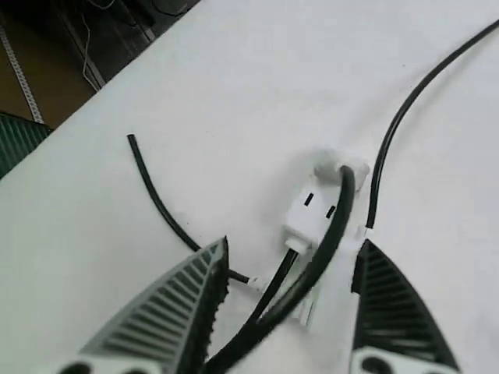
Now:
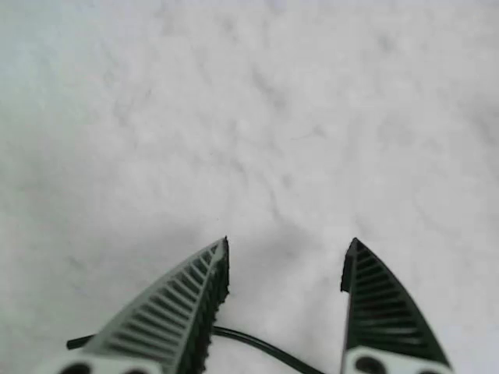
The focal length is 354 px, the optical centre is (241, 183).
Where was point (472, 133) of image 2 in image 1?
out of view
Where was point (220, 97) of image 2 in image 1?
out of view
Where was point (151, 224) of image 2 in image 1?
out of view
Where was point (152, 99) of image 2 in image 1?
out of view
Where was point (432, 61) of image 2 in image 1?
out of view
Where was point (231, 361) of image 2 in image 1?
out of view
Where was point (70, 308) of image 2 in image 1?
out of view
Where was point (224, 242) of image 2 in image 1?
on the gripper
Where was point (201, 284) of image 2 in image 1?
on the gripper
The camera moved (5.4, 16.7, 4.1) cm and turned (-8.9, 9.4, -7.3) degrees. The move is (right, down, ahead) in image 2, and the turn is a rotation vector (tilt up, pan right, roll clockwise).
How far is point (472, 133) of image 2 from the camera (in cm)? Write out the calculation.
Match in image 1: out of view, so can't triangulate
Estimated depth ~ 13.6 cm
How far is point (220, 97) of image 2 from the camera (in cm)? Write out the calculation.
Match in image 1: out of view, so can't triangulate
Estimated depth ~ 14.6 cm
